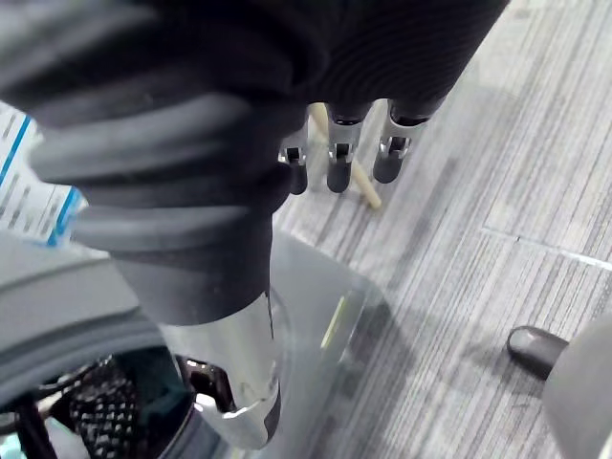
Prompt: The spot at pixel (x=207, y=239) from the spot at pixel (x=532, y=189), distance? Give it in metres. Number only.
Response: 0.65

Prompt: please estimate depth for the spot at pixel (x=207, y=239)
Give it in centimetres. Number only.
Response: 5

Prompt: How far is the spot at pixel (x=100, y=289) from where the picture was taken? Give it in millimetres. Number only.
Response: 194

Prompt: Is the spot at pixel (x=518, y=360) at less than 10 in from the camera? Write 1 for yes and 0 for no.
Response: 0

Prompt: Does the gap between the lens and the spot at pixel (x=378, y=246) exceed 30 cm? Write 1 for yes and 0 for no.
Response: 1

